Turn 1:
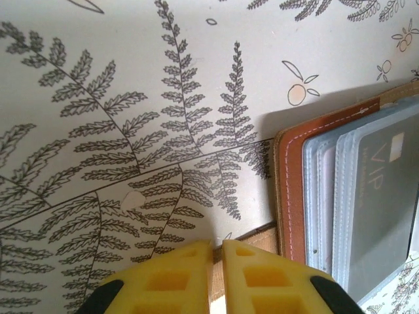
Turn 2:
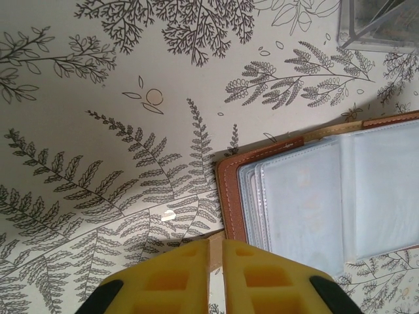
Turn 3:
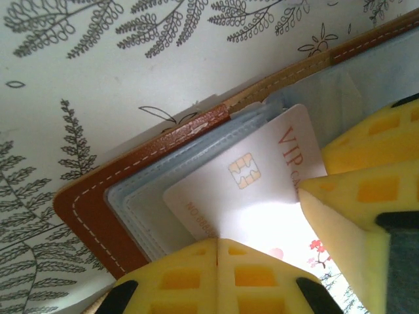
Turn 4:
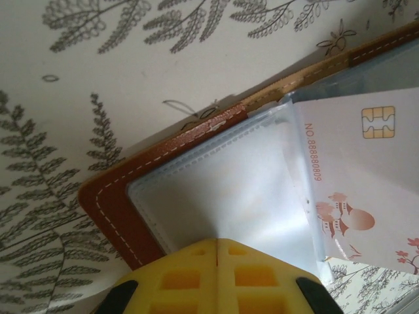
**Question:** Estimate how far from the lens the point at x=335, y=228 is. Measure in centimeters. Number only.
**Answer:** 10.4

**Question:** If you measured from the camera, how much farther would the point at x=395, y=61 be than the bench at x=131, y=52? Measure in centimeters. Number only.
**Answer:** 2.5

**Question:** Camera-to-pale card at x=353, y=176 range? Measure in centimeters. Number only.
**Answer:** 8.6

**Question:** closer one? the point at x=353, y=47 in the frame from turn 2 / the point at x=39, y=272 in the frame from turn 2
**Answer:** point at x=39, y=272 in the frame from turn 2

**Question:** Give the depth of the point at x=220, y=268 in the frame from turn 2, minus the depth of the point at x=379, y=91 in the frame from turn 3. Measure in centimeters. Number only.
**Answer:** 4.6

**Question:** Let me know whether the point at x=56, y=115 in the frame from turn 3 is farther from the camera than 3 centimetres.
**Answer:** yes

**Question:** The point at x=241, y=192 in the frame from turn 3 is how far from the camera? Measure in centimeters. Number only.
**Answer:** 8.6

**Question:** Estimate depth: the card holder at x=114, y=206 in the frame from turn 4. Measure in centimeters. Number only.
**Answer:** 7.7

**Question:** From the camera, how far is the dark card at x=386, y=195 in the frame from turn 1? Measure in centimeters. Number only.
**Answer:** 11.1

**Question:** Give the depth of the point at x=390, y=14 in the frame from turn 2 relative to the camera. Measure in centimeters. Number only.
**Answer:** 16.0

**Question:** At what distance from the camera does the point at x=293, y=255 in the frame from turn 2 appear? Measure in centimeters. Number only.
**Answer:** 15.5

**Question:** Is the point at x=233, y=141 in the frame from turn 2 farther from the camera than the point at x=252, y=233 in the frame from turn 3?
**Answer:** yes

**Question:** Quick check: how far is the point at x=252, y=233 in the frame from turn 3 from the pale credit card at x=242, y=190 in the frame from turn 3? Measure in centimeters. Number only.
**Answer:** 2.0

